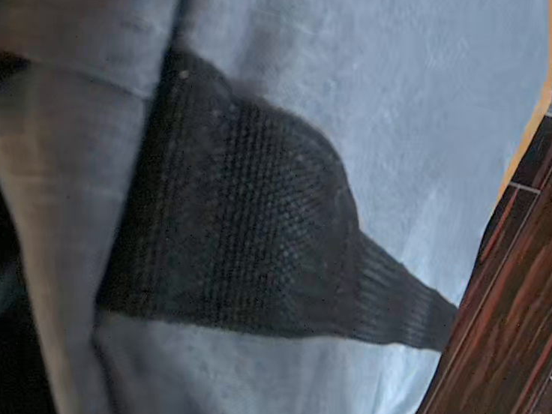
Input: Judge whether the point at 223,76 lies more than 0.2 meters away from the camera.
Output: No.
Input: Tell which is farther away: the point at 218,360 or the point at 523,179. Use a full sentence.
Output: Of the two, the point at 218,360 and the point at 523,179, the farther is the point at 523,179.
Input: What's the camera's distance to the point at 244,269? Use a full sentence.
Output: In this image, the depth of the point at 244,269 is roughly 0.097 meters.
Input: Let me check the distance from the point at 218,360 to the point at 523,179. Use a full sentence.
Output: Measured in 3D, the distance from the point at 218,360 to the point at 523,179 is 0.829 meters.
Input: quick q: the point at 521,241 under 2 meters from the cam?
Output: Yes.
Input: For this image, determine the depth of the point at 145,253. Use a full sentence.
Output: Along the camera's viewing axis, the point at 145,253 is 0.082 meters out.
